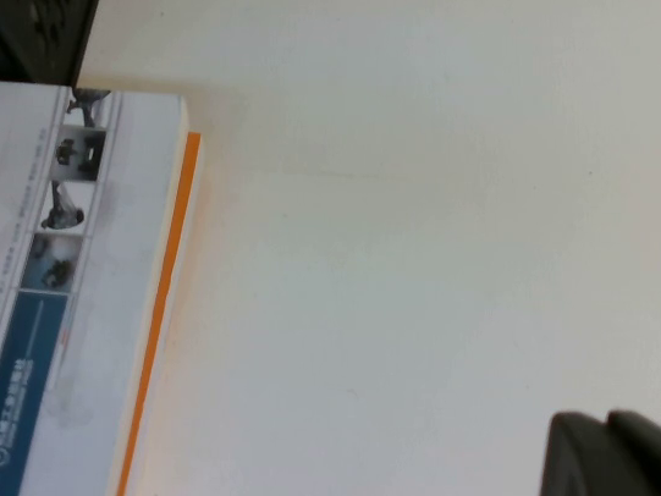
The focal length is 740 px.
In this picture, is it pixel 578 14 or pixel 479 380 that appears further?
pixel 578 14

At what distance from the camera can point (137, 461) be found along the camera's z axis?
0.308 metres

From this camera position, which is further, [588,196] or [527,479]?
[588,196]

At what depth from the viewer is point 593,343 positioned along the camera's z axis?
344 millimetres

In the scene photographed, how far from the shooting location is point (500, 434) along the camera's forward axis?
327mm

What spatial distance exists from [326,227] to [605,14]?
19.7 cm

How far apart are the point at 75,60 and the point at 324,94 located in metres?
0.132

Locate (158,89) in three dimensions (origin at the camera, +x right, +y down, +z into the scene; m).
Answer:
(-0.091, -0.084, 0.394)

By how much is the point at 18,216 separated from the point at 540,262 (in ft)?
0.777

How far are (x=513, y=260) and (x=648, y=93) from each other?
12.1 centimetres

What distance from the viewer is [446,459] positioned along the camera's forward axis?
1.059 ft

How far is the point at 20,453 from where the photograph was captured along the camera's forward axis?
273mm

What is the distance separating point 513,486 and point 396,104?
0.645 ft

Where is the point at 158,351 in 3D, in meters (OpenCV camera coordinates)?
(-0.074, 0.045, 0.317)

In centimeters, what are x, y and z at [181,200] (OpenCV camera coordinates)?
(-6.8, -2.1, 33.7)

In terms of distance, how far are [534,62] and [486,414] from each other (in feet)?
0.625

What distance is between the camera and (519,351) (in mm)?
342

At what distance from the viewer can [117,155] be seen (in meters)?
0.323

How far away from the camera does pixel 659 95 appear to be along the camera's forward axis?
0.395 meters

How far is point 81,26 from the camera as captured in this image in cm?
39.6
